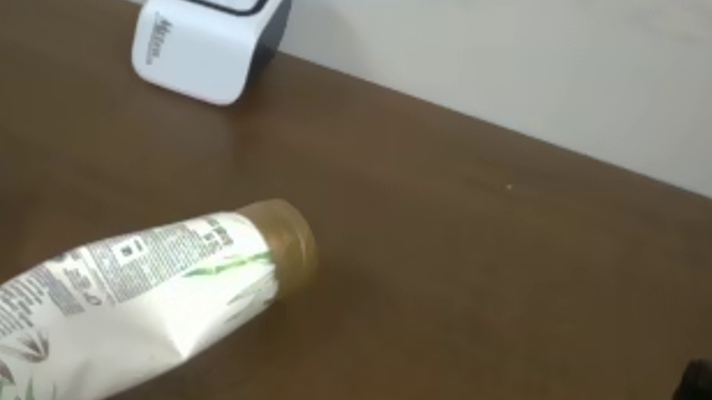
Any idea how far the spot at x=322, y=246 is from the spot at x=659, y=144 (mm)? 323
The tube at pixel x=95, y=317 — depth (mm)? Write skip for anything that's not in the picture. 290
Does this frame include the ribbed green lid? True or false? False
